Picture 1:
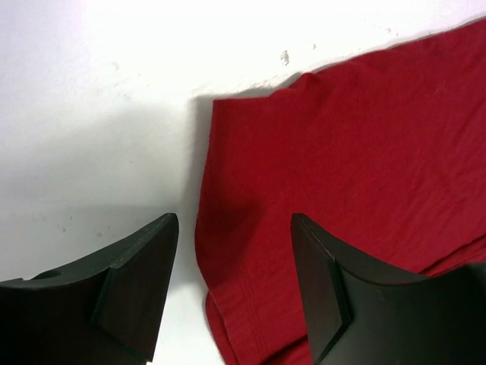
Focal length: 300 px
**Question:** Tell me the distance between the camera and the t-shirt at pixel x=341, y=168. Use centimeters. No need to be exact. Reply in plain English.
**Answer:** Roughly 19 cm from the viewpoint.

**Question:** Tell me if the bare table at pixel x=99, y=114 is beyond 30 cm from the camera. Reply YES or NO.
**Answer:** NO

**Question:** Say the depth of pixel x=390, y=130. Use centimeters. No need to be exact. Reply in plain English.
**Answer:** Looks like 19 cm.

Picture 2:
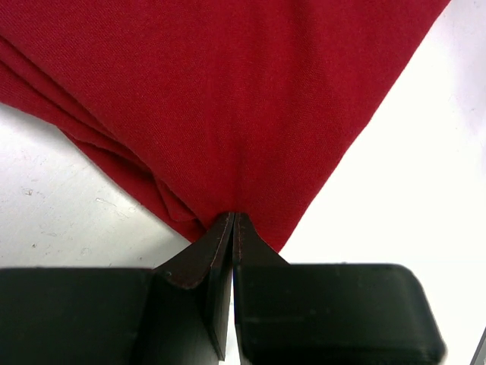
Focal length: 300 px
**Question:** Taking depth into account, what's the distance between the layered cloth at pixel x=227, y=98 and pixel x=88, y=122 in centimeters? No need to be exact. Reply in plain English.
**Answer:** Close to 6 cm.

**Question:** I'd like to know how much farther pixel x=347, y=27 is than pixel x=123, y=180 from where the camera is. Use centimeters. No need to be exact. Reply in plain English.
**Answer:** I'd say 3 cm.

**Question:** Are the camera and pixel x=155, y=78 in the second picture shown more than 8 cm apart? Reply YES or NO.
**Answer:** YES

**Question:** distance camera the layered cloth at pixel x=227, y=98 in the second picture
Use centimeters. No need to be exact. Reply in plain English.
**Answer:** It's 13 cm away.

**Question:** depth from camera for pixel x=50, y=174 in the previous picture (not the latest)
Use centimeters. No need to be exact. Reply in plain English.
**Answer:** Close to 12 cm.

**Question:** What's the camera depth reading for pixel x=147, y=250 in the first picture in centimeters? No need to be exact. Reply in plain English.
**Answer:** 11 cm from the camera.

